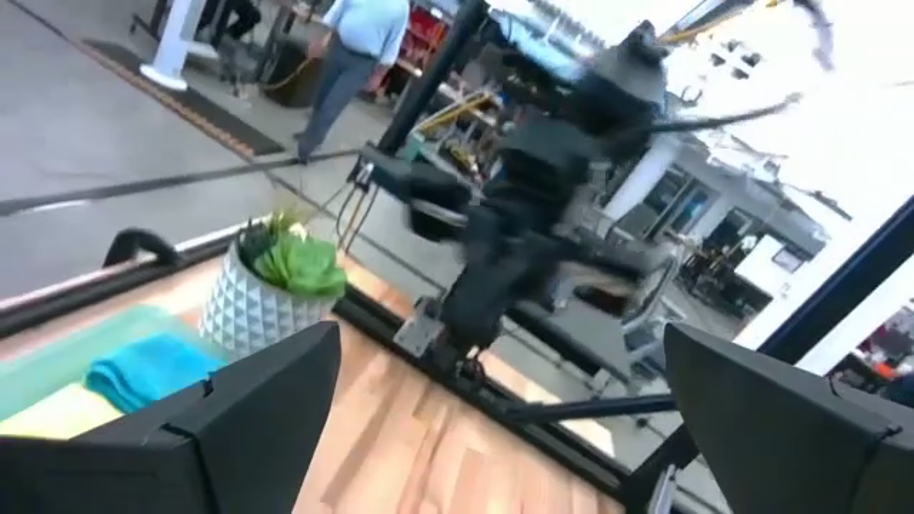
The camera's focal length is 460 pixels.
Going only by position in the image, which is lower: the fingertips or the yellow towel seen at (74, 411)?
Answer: In the image, the yellow towel seen at (74, 411) appears lower than the fingertips.
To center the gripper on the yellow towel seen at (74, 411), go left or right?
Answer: Confirmed: left.
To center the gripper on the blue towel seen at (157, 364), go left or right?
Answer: Confirmed: left.
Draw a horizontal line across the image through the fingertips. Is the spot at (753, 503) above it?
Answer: No.
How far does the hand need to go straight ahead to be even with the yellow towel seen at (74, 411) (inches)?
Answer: It's 7.7 inches.
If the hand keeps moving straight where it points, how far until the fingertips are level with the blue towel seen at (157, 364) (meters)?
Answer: Roughly 0.252 meters.
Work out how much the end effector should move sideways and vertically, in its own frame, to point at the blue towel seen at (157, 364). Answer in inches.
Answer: Move 11.0 inches to the left and 6.6 inches down.
